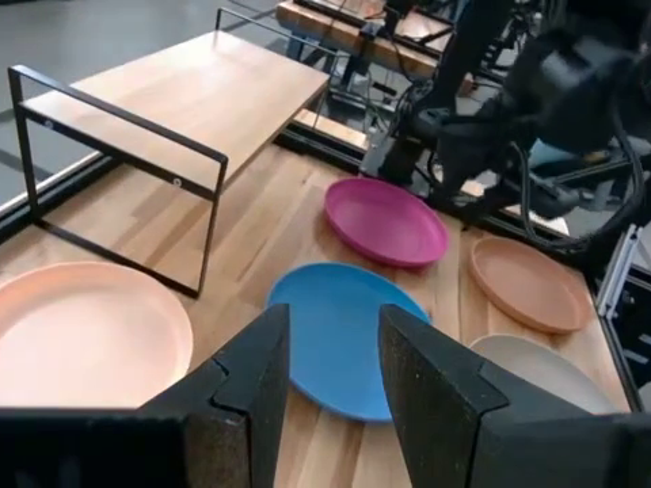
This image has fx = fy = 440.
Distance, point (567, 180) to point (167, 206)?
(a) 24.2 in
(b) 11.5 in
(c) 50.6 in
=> (a) 24.2 in
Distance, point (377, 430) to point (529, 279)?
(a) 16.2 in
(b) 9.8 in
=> (a) 16.2 in
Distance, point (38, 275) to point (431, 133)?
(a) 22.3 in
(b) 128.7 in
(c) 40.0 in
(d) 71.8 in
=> (a) 22.3 in
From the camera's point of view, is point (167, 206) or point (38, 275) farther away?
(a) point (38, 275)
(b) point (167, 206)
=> (b) point (167, 206)
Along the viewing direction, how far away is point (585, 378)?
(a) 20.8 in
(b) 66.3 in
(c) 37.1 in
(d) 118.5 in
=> (a) 20.8 in
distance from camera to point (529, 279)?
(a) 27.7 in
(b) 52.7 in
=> (a) 27.7 in
